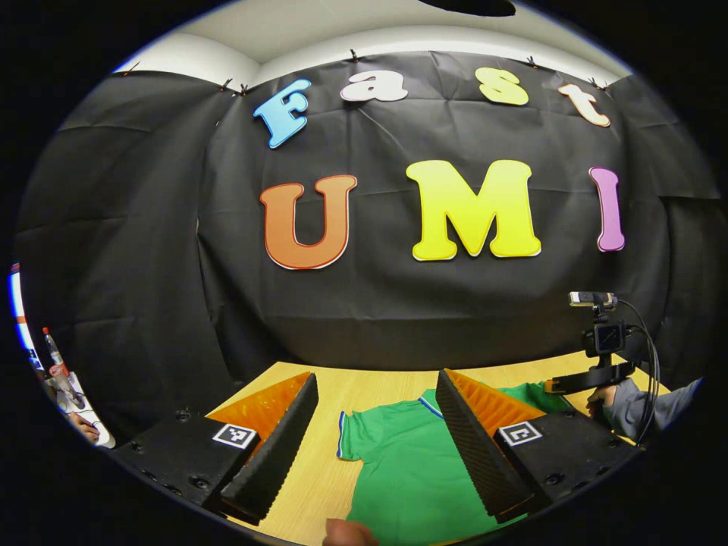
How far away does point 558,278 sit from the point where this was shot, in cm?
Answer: 47.6 centimeters
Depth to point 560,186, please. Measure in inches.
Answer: 18.1 inches
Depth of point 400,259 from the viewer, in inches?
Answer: 23.1 inches
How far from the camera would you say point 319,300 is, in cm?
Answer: 63.4 centimeters
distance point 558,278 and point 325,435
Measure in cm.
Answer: 66.8 centimeters
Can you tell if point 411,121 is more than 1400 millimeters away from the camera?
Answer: no
